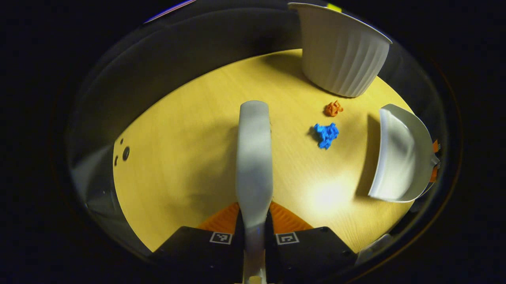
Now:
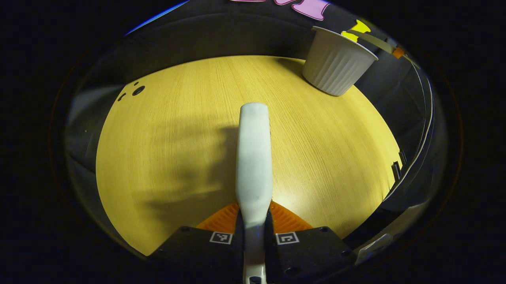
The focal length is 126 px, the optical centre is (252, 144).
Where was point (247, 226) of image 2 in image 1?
on the gripper
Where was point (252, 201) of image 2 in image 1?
moved
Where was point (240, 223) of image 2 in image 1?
on the gripper
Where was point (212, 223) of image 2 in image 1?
on the gripper
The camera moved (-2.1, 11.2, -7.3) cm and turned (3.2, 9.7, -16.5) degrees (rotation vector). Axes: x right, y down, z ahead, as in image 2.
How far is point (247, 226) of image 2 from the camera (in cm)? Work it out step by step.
In image 1: it moves with the camera, so can't triangulate
Depth ~ 8.8 cm
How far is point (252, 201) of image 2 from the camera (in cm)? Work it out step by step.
In image 1: it moved, so can't triangulate
Depth ~ 9.1 cm
